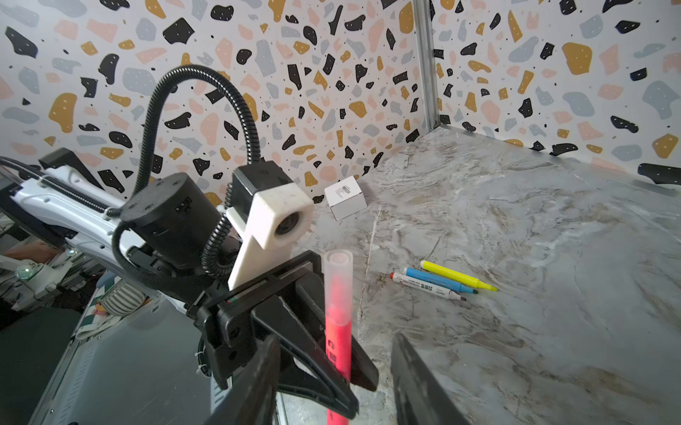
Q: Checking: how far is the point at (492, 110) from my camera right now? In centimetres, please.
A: 64.0
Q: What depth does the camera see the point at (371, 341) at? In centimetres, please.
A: 40.0
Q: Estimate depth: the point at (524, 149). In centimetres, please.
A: 59.5
